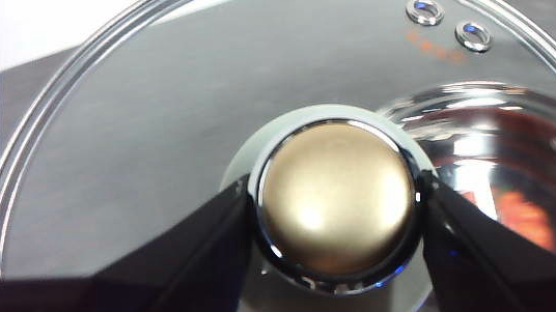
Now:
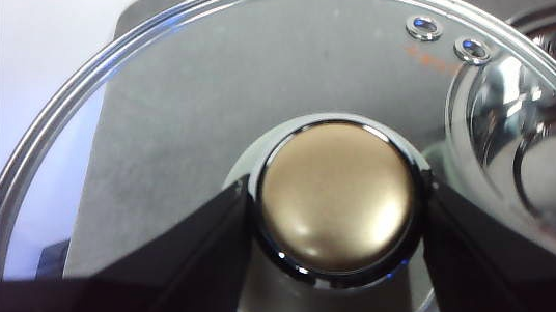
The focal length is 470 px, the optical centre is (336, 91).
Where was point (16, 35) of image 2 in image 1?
out of view
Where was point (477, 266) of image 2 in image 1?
on the gripper
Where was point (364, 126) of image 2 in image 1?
moved
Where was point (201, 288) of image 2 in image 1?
on the gripper
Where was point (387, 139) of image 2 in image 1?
moved
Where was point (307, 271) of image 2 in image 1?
moved
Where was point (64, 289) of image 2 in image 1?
on the gripper
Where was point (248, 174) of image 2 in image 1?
on the gripper
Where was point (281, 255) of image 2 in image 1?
moved
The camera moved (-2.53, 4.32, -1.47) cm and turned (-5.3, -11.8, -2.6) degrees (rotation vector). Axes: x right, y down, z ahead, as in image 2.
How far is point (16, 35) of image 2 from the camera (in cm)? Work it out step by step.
Match in image 1: out of view, so can't triangulate
Depth ≈ 85.3 cm
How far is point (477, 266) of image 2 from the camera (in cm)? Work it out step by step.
Match in image 1: it moves with the camera, so can't triangulate
Depth ≈ 8.6 cm
